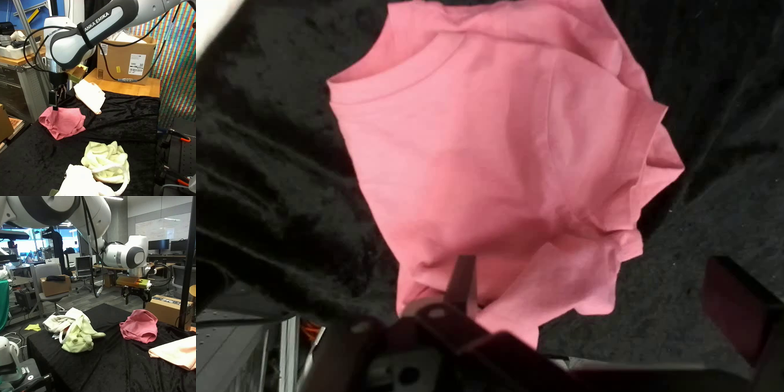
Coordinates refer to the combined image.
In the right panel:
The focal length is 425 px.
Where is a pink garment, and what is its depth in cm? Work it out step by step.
Position in the image: (469, 156)
Edge pixels: (369, 206), (666, 111)
Apparent span = √((666 − 369)² + (206 − 111)²) = 312 px
Physical span ≈ 18.7 cm
Depth = focal length × physical span / apparent span = 425 × 18.7 / 312 = 25.5 cm
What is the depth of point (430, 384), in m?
0.116
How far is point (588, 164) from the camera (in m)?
0.253
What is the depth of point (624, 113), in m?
0.254
